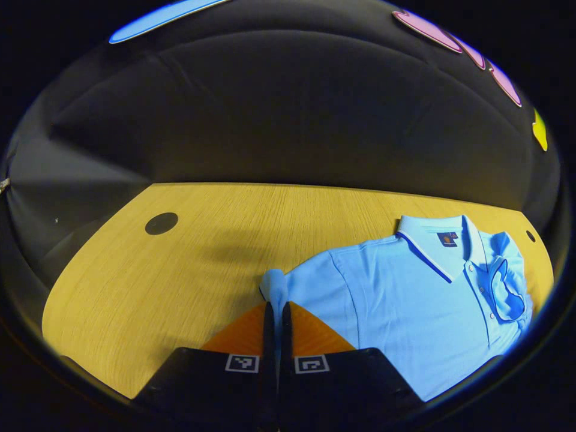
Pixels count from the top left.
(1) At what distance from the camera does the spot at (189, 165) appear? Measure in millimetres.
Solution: 278
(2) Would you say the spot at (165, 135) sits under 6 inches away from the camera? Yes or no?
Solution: no
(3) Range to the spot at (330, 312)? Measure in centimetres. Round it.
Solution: 14
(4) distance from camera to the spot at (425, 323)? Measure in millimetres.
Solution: 114
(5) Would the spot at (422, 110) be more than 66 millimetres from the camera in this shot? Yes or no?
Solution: yes
